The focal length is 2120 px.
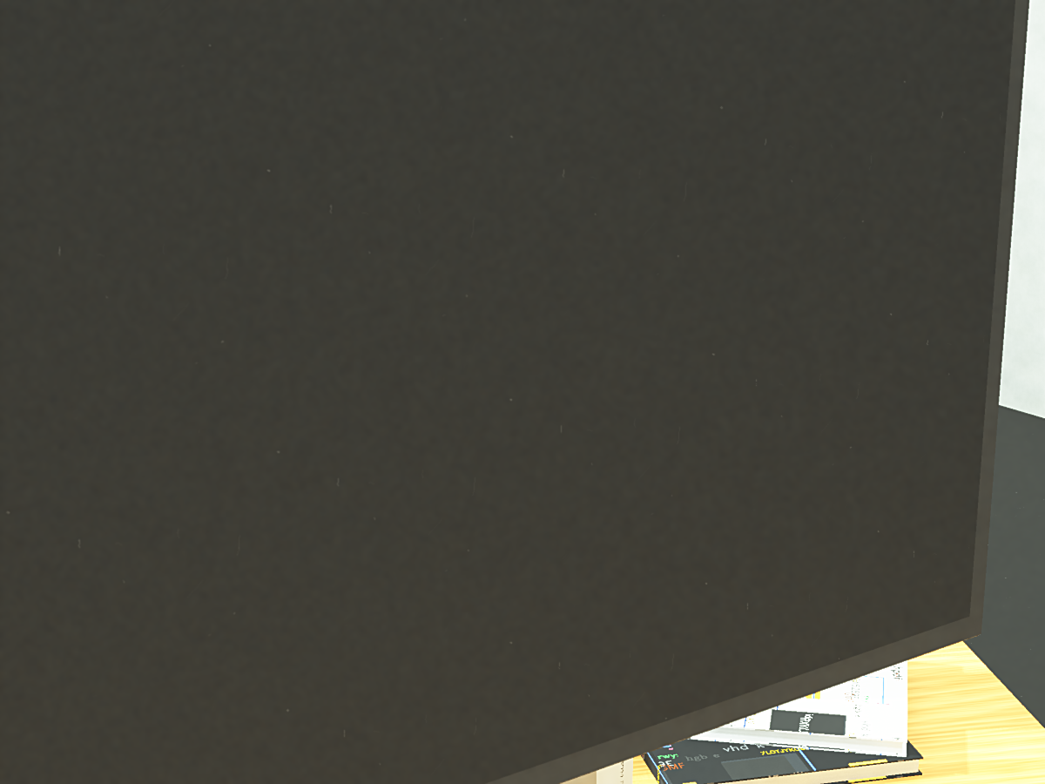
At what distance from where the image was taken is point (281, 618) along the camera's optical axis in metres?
0.707

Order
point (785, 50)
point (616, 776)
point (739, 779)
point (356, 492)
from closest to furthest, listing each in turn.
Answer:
point (356, 492), point (785, 50), point (616, 776), point (739, 779)

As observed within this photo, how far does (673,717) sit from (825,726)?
0.296 m

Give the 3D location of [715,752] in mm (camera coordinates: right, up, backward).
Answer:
(100, -187, -1098)

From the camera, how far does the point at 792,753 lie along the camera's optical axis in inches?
43.21

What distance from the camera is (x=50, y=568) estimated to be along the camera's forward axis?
65.0 centimetres

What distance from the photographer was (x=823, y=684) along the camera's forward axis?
0.878m

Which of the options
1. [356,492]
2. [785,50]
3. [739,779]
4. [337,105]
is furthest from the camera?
[739,779]

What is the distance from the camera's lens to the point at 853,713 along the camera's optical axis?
3.673 feet

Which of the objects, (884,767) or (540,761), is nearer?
(540,761)

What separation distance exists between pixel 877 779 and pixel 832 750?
1.07 inches

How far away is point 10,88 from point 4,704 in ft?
0.622

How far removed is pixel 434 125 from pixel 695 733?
28.4cm

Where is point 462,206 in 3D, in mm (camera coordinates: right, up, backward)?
(-20, 62, -707)

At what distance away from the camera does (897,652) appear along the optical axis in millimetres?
901

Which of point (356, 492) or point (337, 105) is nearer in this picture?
point (337, 105)

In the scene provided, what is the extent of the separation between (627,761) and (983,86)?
0.354m

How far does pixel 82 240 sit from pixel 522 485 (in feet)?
0.647

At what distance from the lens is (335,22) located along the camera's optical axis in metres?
0.661

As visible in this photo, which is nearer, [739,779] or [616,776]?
[616,776]

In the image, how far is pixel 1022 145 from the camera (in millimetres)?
4314

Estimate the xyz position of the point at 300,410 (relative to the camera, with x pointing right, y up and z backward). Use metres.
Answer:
(-0.072, -0.006, -0.690)

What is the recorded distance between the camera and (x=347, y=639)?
28.56 inches
